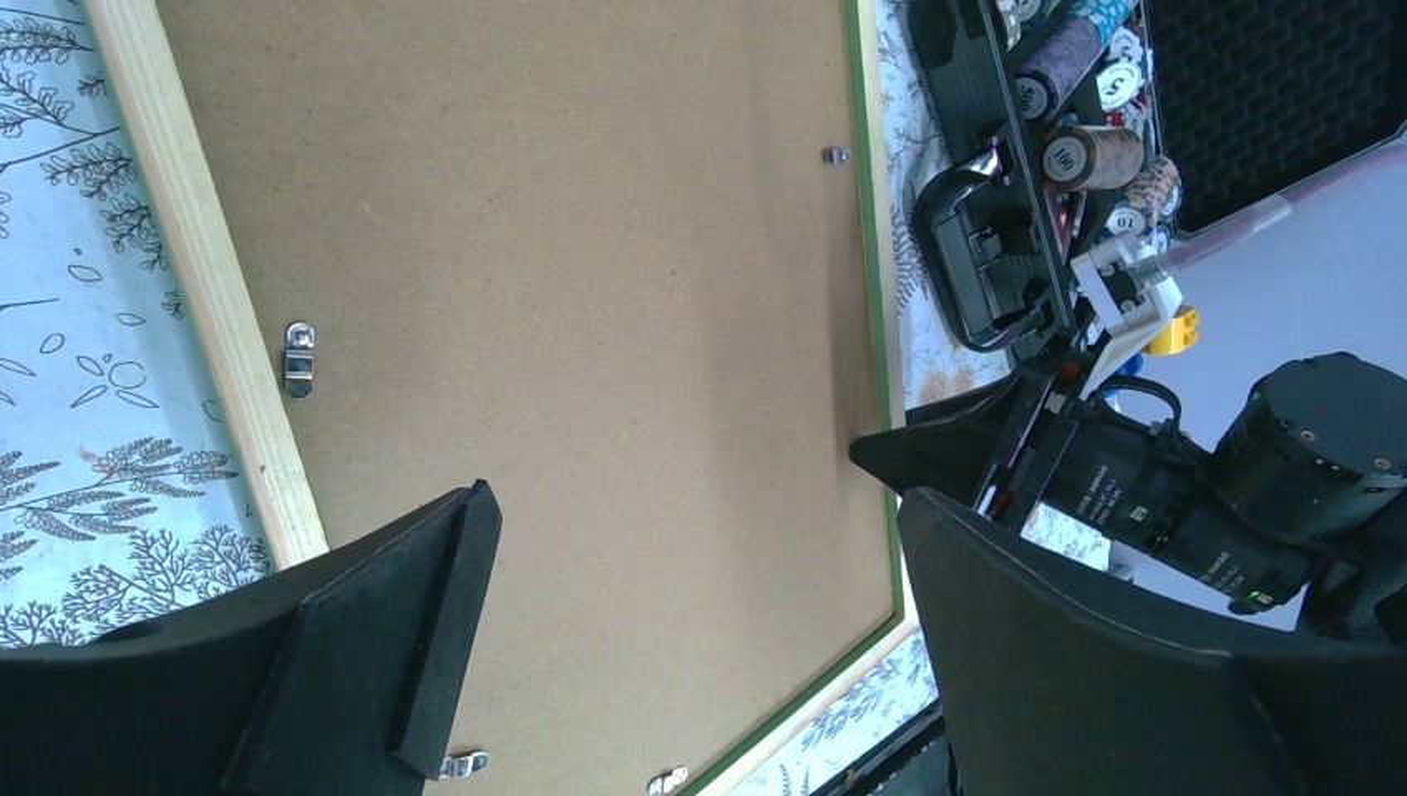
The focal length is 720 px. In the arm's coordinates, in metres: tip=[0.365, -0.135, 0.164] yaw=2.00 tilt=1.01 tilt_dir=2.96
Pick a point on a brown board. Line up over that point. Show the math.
Brown board: pixel (540, 206)
Spot straight below the gripper: (434, 425)
Offset right in the picture ≈ 0.042 m
Offset up in the picture ≈ 0.081 m
Picture right, in the arm's axes = (cos(yaw), sin(yaw)) = (cos(2.00), sin(2.00)) = (-0.416, 0.909)
Picture up, in the arm's axes = (-sin(yaw), cos(yaw)) = (-0.909, -0.416)
Move = offset right · picture right + offset up · picture up = 0.042 · (-0.416, 0.909) + 0.081 · (-0.909, -0.416) = (-0.091, 0.004) m
Target = tip + move = (0.365, -0.135) + (-0.091, 0.004) = (0.274, -0.131) m
Distance to move = √((-0.091)² + 0.004²) = 0.091 m
Lined up to begin with (within 0.02 m)? 0.091 ≥ 0.02, so no
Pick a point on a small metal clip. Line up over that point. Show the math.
Small metal clip: pixel (301, 335)
Spot straight below the gripper: (434, 425)
Offset right in the picture ≈ -0.041 m
Offset up in the picture ≈ 0.032 m
Picture right, in the arm's axes = (cos(yaw), sin(yaw)) = (cos(2.00), sin(2.00)) = (-0.416, 0.909)
Picture up, in the arm's axes = (-sin(yaw), cos(yaw)) = (-0.909, -0.416)
Move = offset right · picture right + offset up · picture up = -0.041 · (-0.416, 0.909) + 0.032 · (-0.909, -0.416) = (-0.012, -0.051) m
Target = tip + move = (0.365, -0.135) + (-0.012, -0.051) = (0.353, -0.186) m
Distance to move = √((-0.012)² + (-0.051)²) = 0.052 m
Lined up to begin with (within 0.02 m)? 0.052 ≥ 0.02, so no
